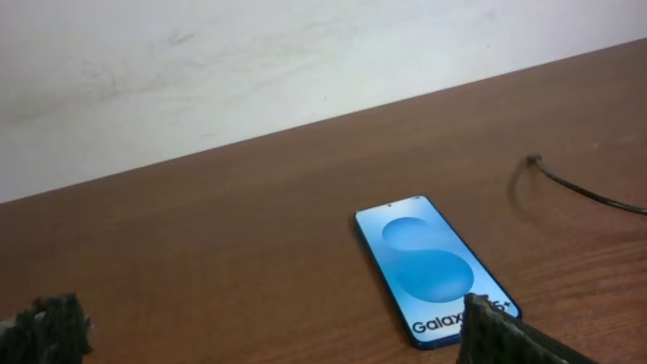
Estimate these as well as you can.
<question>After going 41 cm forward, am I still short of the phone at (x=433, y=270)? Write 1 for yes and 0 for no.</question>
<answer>0</answer>
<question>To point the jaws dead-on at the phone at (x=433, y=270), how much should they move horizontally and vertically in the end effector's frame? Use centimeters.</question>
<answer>Right by 12.0 cm, down by 13.0 cm.</answer>
